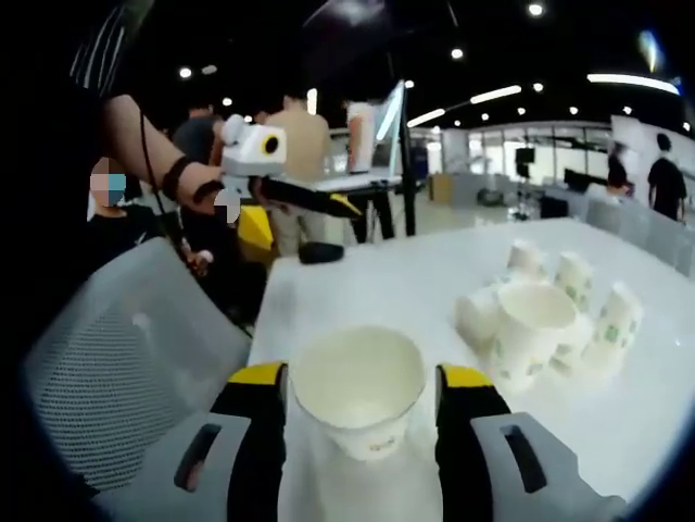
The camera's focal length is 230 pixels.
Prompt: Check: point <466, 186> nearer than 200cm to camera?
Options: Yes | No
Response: No

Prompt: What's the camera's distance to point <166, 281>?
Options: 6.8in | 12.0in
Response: 6.8in

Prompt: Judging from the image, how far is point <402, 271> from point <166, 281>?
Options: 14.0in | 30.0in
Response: 14.0in

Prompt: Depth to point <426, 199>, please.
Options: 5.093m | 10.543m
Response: 5.093m

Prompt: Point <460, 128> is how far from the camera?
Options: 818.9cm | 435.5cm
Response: 435.5cm

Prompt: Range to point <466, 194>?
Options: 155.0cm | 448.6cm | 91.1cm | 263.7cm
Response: 448.6cm

